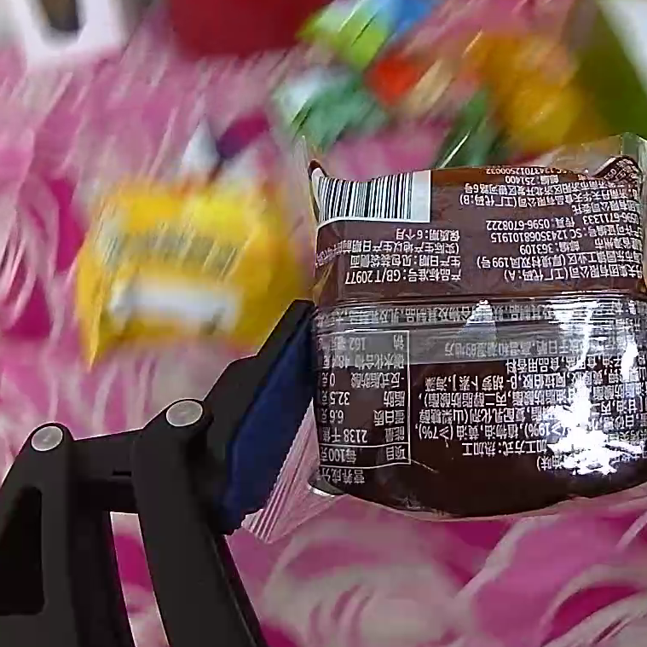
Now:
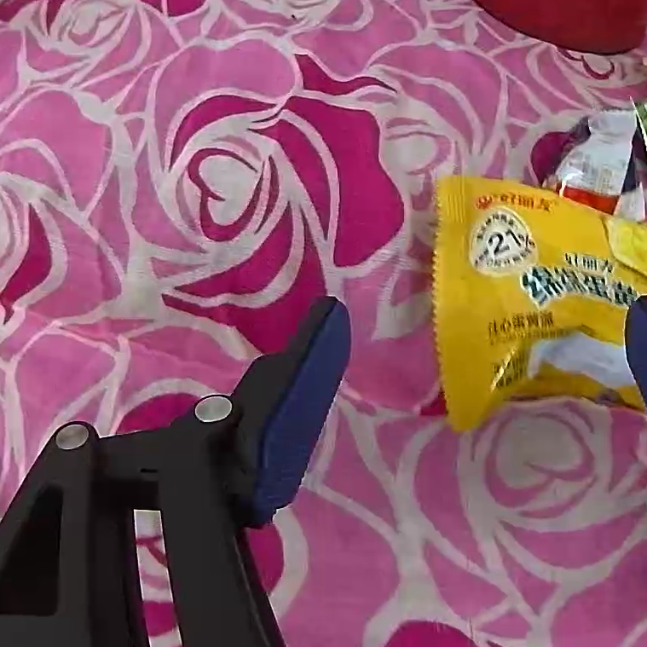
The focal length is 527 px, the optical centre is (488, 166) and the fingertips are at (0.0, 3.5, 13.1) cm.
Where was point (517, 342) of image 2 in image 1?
[102, 303]
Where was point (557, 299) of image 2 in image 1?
[126, 267]
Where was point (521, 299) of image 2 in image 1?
[107, 273]
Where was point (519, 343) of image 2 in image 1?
[103, 304]
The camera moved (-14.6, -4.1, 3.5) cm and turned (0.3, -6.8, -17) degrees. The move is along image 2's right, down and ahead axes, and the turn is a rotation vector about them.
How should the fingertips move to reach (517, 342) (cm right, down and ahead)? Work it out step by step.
Same point in image 1: (102, 303)
Lens distortion: too large to triangulate
Depth by eye ≈ 14.3 cm
Right of the camera ≈ 0.8 cm
Down from the camera ≈ 5.0 cm
From the fingertips = (right, down, depth) − fingertips = (0.8, 5.0, 14.3) − (0.0, 3.5, 13.1) = (0.8, 1.5, 1.2) cm
Between the fingers? maybe
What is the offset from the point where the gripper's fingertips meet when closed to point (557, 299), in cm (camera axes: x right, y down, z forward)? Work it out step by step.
Same point in image 1: (126, 267)
Lens distortion: too large to triangulate
Depth by eye ≈ 15.2 cm
Right of the camera = (x − centre x) × depth ÷ focal length = (557 − 488) × 15.2 ÷ 527 = 2.0 cm
Down from the camera = (y − centre y) × depth ÷ focal length = (299 − 166) × 15.2 ÷ 527 = 3.8 cm
From the fingertips = (right, down, depth) − fingertips = (2.0, 3.8, 15.2) − (0.0, 3.5, 13.1) = (2.0, 0.3, 2.1) cm
Between the fingers? no
